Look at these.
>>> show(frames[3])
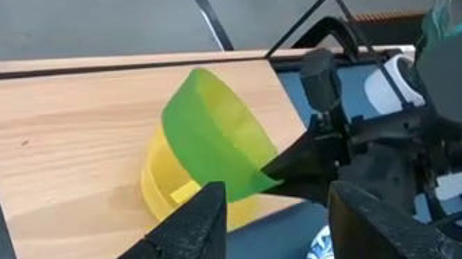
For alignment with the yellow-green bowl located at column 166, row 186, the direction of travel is left.
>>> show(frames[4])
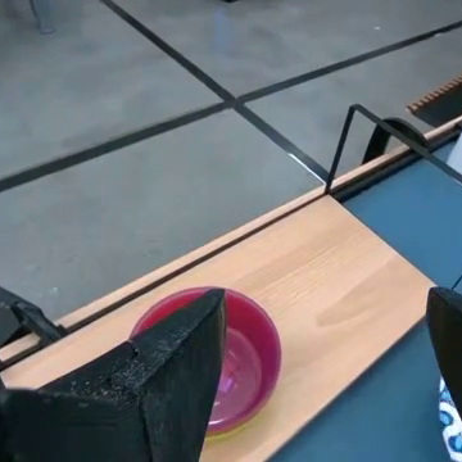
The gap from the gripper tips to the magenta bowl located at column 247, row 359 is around 26.6cm.
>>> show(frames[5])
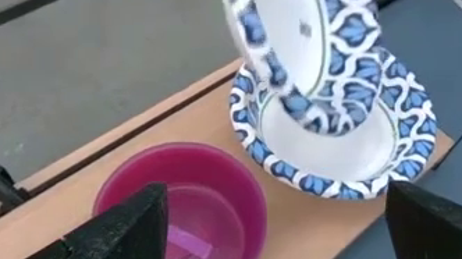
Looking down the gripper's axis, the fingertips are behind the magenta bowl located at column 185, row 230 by 19.5cm.
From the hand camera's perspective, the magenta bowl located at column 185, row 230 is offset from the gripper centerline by 13.5cm down.
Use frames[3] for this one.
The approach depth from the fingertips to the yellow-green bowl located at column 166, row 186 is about 25.9cm.
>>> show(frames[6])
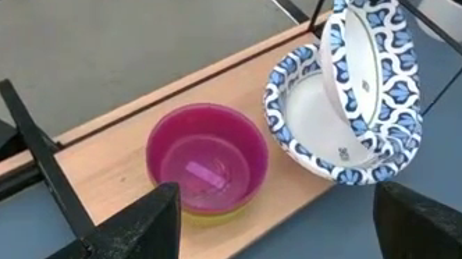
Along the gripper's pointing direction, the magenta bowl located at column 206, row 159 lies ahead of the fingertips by 33.0cm.
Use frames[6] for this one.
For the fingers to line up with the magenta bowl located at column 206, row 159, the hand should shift 4.4cm to the left.
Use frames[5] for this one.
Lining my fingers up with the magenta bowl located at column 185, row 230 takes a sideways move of 5.0cm to the left.
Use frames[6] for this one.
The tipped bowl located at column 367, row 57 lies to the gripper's right.
